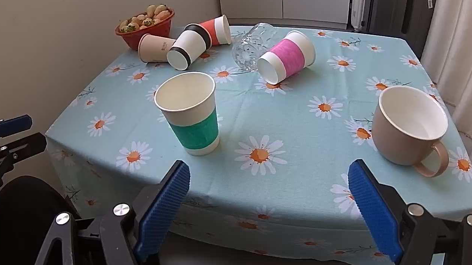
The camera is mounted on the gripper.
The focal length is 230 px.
Please, the length of the pink-sleeved cup located at <293, 53>? Tell me briefly. It's about 11.1 centimeters long.
Give your best guess for how wide the pink-sleeved cup located at <293, 53> is. Tell me briefly. Somewhere near 6.1 centimeters.
For this photo, is the pink-sleeved cup located at <293, 53> or the tan cup located at <410, 124> closer to the camera? Tell me briefly. the tan cup
